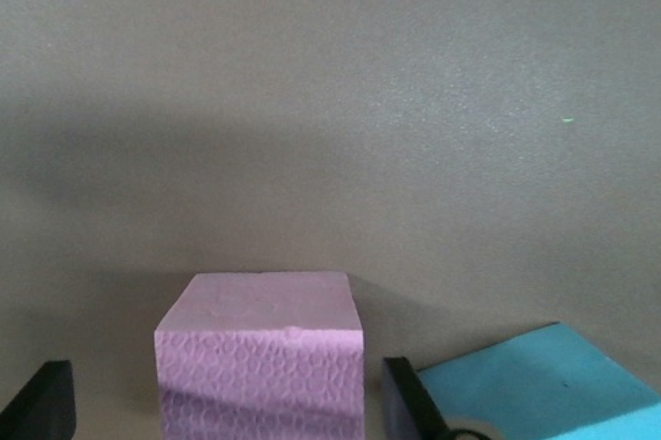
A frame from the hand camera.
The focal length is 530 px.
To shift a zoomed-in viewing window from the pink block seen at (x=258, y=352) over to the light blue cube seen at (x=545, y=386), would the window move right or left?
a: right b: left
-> a: right
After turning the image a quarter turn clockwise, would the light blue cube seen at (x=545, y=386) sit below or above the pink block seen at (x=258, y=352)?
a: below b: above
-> a: below
